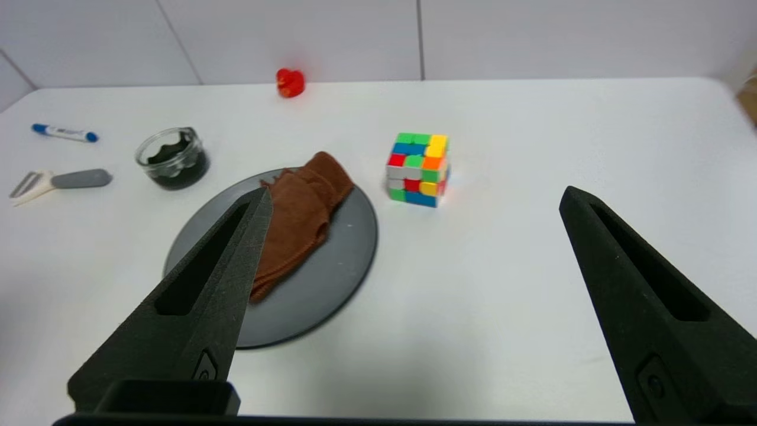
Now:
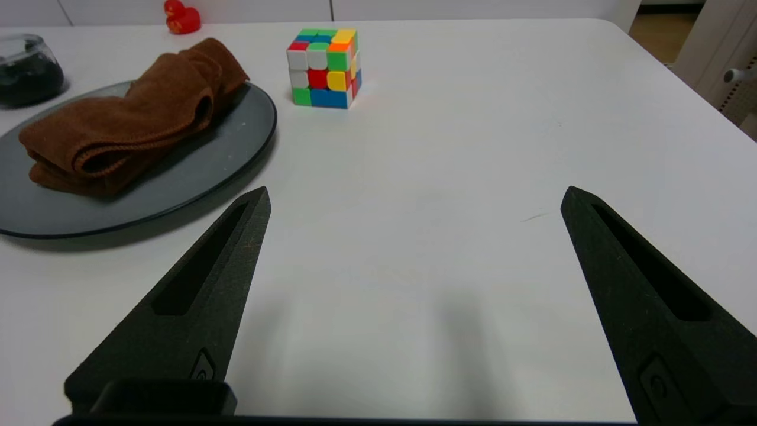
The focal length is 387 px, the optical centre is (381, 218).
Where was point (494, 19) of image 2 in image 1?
[587, 78]
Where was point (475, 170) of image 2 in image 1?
[549, 298]
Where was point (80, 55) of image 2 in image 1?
[212, 123]
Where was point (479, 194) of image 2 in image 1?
[549, 330]
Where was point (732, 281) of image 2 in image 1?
out of view
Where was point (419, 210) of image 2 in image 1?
[494, 342]
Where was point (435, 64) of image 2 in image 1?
[521, 147]
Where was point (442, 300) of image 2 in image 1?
out of view
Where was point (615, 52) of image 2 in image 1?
[718, 133]
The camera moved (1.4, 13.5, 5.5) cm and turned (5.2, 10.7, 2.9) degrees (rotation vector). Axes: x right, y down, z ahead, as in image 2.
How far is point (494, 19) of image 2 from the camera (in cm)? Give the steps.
Same point in image 1: (587, 78)
Lens distortion: small
Without the rotation = (587, 78) rotated by (-5.2, -10.7, -2.9) degrees = (492, 118)
Parallax in y = 118 - 19 = 99 px
Pixels from centre = 118 - 218 = -100 px
Depth = (focal length · move down - pixels from centre · move ahead) / parallax = (387 · 13.5 - (-100) · 5.5) / 99 = (5224.5 - (-550)) / 99 = 5774.5 / 99 = 58.3 cm
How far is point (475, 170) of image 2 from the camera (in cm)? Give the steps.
Same point in image 1: (549, 298)
Lens distortion: small
Without the rotation = (549, 298) rotated by (-5.2, -10.7, -2.9) degrees = (476, 323)
Parallax in y = 323 - 170 = 153 px
Pixels from centre = 323 - 218 = 105 px
Depth = (focal length · move down - pixels from centre · move ahead) / parallax = (387 · 13.5 - 105 · 5.5) / 153 = (5224.5 - 577.5) / 153 = 4647 / 153 = 30.4 cm
